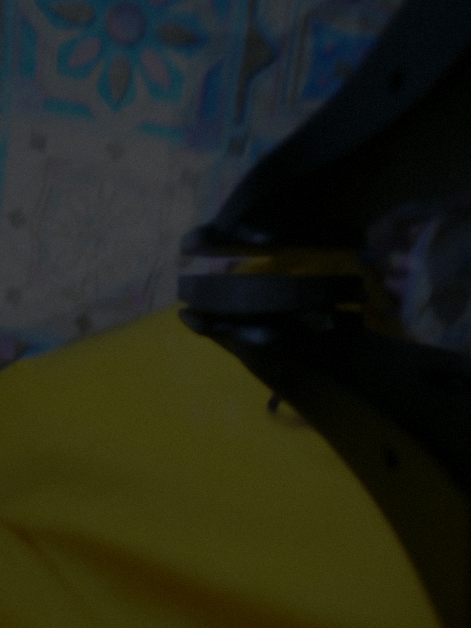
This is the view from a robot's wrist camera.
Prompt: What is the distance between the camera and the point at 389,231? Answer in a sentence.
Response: Looking through the camera, the point at 389,231 is about 16.7 cm away.

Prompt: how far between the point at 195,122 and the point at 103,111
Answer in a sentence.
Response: The actual distance between the point at 195,122 and the point at 103,111 is close to 3.8 cm.

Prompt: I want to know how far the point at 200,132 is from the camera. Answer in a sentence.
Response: The z-distance from the camera to the point at 200,132 is 16.7 cm.

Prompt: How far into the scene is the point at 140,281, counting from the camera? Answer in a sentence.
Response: Judging by eye, the point at 140,281 is 18.4 cm from the camera.

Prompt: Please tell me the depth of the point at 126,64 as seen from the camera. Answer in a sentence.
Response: Measured from the camera, the point at 126,64 is 16.4 cm away.

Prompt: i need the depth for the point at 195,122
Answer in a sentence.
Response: From where the picture was taken, the point at 195,122 is about 16.7 cm away.

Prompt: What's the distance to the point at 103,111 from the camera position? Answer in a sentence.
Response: In this image, the depth of the point at 103,111 is roughly 16.9 cm.

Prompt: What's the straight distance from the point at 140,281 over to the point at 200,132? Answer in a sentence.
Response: Measured point to point, the point at 140,281 and the point at 200,132 are 6.6 cm apart.

